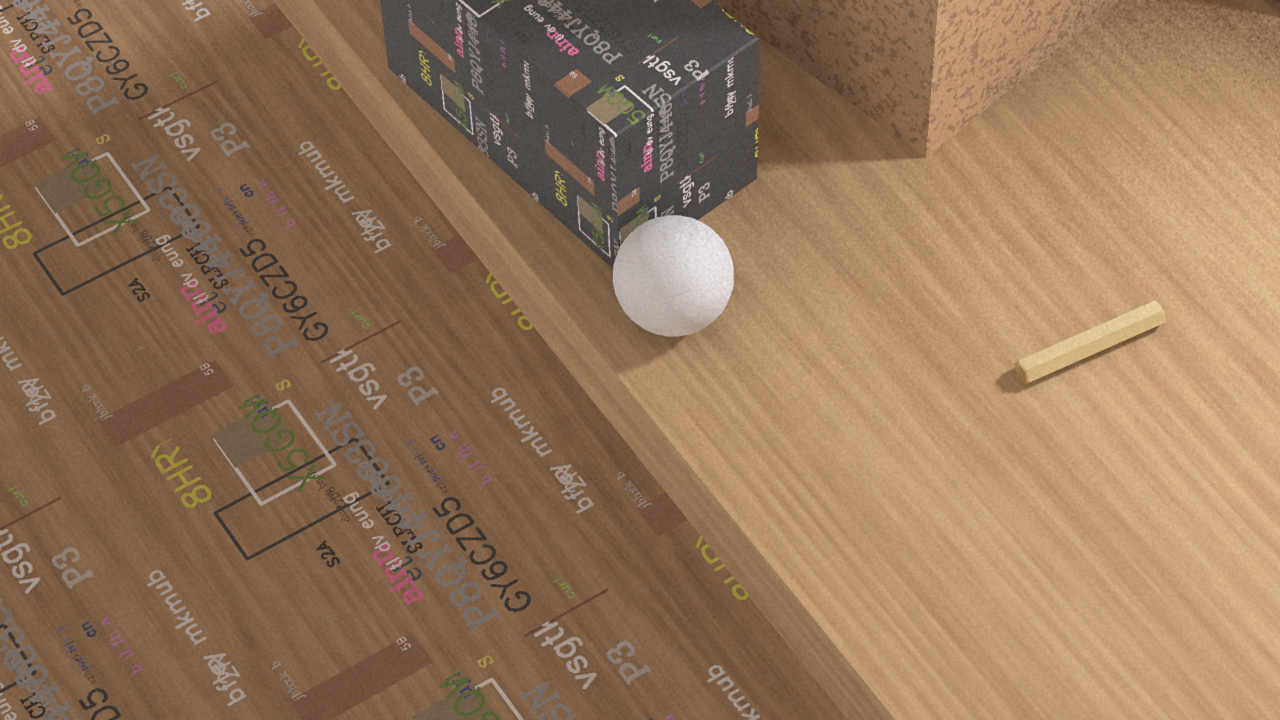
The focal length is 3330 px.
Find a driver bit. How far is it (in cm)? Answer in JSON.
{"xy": [1090, 342], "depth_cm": 108.9}
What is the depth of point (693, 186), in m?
1.11
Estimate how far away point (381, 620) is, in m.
1.94
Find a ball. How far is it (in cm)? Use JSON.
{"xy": [673, 275], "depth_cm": 107.4}
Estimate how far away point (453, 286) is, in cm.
208.7
